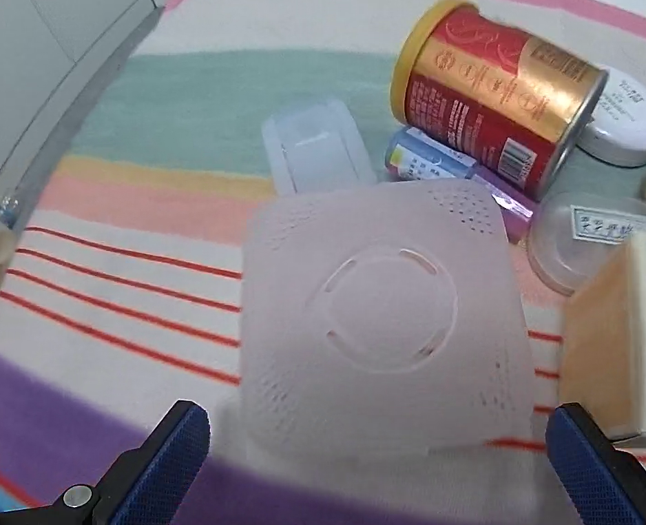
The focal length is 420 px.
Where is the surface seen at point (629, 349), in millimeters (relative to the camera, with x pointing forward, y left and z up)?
(75, -68, -19)

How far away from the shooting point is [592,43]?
0.18 m

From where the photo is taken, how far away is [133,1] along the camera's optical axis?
3.593ft

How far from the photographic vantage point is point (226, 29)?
22.8 centimetres

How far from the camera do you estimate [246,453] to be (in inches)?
4.94

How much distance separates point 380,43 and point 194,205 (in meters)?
0.12

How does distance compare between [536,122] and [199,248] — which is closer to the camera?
[536,122]

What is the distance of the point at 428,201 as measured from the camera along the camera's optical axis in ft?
0.45

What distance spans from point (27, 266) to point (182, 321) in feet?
0.34

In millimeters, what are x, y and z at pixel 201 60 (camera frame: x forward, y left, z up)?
(217, 72, 116)

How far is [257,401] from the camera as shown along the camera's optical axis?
129 millimetres

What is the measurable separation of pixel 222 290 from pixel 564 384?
0.12 m

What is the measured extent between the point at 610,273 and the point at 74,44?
4.438 feet

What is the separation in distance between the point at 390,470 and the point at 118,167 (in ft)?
0.59

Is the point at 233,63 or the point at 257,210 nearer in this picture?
the point at 257,210

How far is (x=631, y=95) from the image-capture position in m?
0.14

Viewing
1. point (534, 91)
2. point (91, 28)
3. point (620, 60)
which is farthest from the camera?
point (91, 28)

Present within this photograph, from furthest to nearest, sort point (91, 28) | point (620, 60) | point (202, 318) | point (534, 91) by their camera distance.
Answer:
point (91, 28), point (620, 60), point (202, 318), point (534, 91)

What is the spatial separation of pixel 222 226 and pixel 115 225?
5.5cm

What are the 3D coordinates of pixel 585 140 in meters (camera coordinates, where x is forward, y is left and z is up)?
(0.144, -0.106, 0.053)

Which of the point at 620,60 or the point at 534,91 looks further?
the point at 620,60

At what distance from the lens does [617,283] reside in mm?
86

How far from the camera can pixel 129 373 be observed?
144 millimetres
